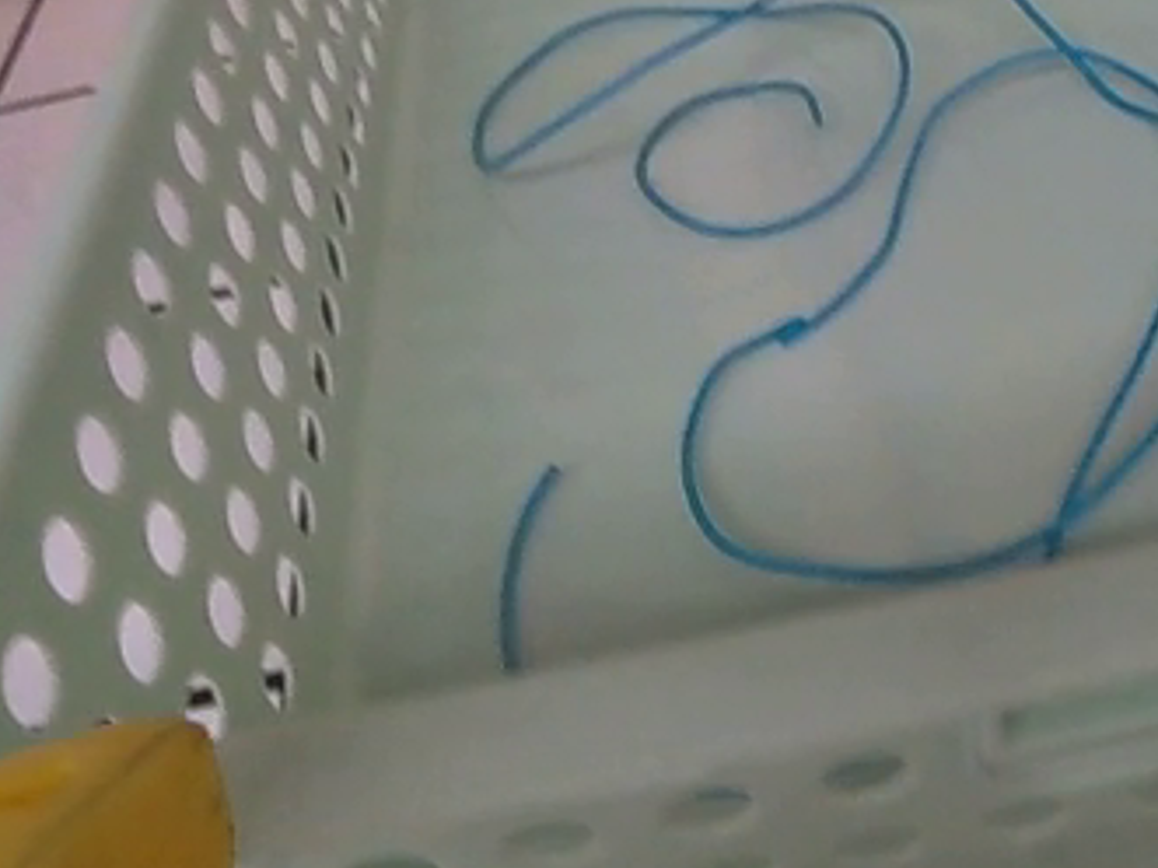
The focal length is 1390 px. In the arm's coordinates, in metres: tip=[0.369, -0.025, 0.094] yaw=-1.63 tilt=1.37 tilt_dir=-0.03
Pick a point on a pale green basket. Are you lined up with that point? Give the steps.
Pale green basket: pixel (781, 701)
Where the gripper would land, going straight down: below the image
Offset right in the image ~ -0.001 m
Offset up in the image ~ 0.013 m
Image right, in the arm's axes = (cos(yaw), sin(yaw)) = (cos(-1.63), sin(-1.63)) = (-0.059, -0.998)
Image up, in the arm's axes = (-sin(yaw), cos(yaw)) = (0.998, -0.059)
Move = offset right * image right + offset up * image up = -0.001 * (-0.059, -0.998) + 0.013 * (0.998, -0.059) = (0.013, 0.000) m
Goal = tip + move = (0.369, -0.025) + (0.013, 0.000) = (0.382, -0.025) m
Length of the move = sqrt(0.013**2 + 0.000**2) = 0.013 m
Lined up (within 0.02 m)? 0.013 < 0.02, so yes
